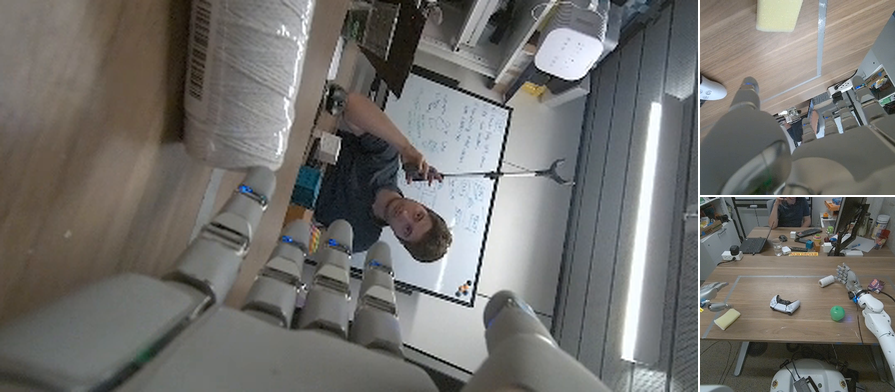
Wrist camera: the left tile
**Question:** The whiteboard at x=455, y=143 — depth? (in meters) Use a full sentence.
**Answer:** The whiteboard at x=455, y=143 lies at roughly 2.203 meters from the camera.

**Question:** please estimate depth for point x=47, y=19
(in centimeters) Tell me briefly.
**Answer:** The range from the camera to point x=47, y=19 is 11.8 centimeters.

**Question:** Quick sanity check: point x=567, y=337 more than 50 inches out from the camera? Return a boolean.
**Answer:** True

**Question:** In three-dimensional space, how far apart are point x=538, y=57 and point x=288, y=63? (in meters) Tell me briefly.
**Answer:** distance from point x=538, y=57 to point x=288, y=63 is roughly 2.133 meters

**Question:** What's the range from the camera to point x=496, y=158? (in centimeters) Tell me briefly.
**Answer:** The depth of point x=496, y=158 is 219.2 centimeters.

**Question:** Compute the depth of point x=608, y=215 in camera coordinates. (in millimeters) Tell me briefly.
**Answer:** The camera is separated from point x=608, y=215 by 1967 millimeters.

